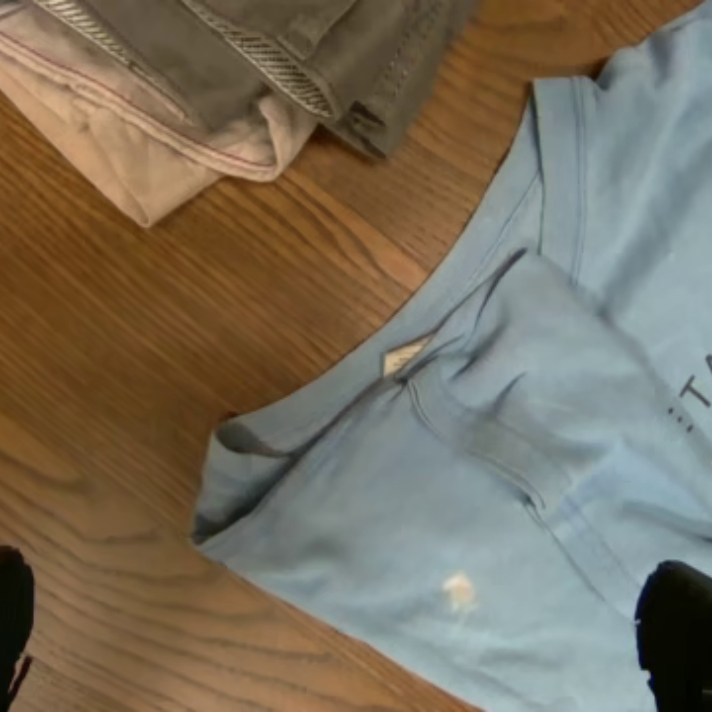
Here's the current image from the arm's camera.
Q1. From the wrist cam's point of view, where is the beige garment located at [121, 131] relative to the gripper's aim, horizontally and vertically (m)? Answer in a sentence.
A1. Along its own axes, the gripper should go toward the beige garment by 0.085 metres to the left and 0.042 metres up.

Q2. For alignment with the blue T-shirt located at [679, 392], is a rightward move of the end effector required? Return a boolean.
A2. True

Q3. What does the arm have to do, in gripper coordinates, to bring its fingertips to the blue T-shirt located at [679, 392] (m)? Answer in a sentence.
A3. Go 0.148 metres to the right, 0.064 metres down and 0.174 metres forward.

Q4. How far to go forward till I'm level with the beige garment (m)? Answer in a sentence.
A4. The approach-axis offset between the TCP and the beige garment is 0.190 metres.

